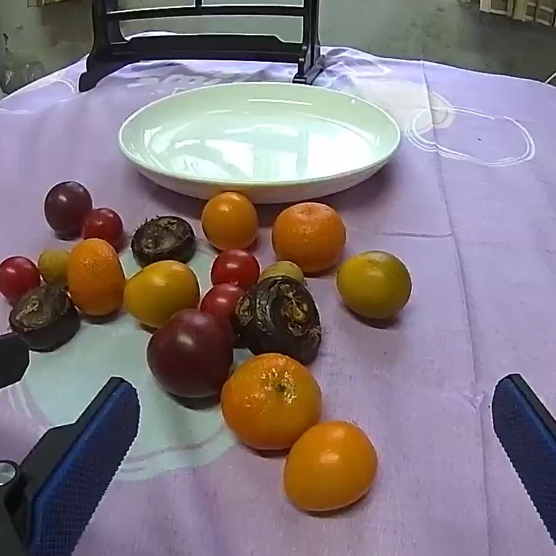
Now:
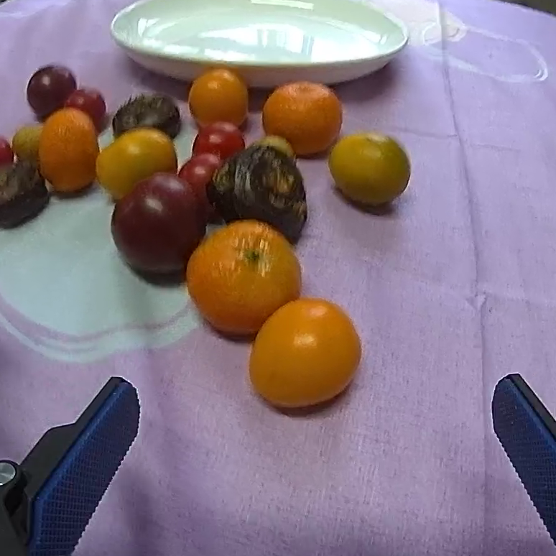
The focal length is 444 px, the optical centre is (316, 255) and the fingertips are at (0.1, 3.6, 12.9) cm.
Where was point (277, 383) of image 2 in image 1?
[308, 493]
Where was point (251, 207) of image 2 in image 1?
[273, 337]
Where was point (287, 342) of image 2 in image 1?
[314, 460]
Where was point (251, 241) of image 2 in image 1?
[277, 373]
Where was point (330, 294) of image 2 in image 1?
[347, 412]
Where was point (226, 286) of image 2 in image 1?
[258, 415]
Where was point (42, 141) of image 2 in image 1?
[69, 270]
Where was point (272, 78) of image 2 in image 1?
[277, 194]
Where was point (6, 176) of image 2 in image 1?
[37, 301]
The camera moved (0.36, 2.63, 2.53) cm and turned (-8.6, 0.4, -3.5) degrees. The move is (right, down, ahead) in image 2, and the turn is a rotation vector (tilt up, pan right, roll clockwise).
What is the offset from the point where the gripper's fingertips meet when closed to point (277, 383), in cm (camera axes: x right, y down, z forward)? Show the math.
Match in image 1: (308, 493)
Lens distortion: too large to triangulate
Depth by eye ≈ 13.7 cm
Right of the camera ≈ -1.3 cm
Down from the camera ≈ 4.1 cm
From the fingertips = (right, down, depth) − fingertips = (-1.3, 4.1, 13.7) − (0.1, 3.6, 12.9) = (-1.4, 0.5, 0.8) cm
Between the fingers? maybe
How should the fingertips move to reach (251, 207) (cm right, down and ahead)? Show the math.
Match in image 1: (273, 337)
Lens distortion: small
Without the rotation = (273, 337) rotated by (8.6, -0.4, 3.5) degrees = (268, 267)
Parallax in y = 267 − 207 = 60 px
Pixels from centre = 267 − 255 = 12 px
Depth = (focal length × move down − pixels from centre × move ahead) ÷ parallax = (444 × 2.63 − 12 × 2.53) ÷ 60 = (1167.72 − 30.36) ÷ 60 = 1137.36 ÷ 60 = 19.0 cm
Right of the camera = (x − centre x) × depth ÷ focal length = (251 − 316) × 19.0 ÷ 444 = -2.8 cm
Down from the camera = (y − centre y) × depth ÷ focal length = (207 − 255) × 19.0 ÷ 444 = -2.1 cm
From the fingertips = (right, down, depth) − fingertips = (-2.8, -2.1, 19.0) − (0.1, 3.6, 12.9) = (-2.9, -5.7, 6.1) cm
Between the fingers? no
